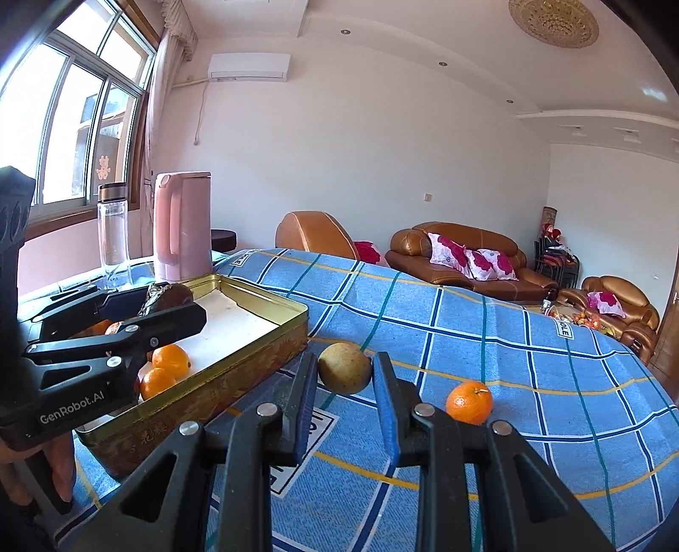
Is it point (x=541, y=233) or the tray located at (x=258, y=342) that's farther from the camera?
I think point (x=541, y=233).
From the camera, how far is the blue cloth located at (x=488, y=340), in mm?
Roughly 322mm.
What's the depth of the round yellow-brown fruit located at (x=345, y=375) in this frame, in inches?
About 4.5in from the camera.
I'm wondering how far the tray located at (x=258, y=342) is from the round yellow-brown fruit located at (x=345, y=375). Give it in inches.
Around 5.6in, point to point.
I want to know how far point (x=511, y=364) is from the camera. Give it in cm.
28.6cm or so.
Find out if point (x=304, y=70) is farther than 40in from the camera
yep
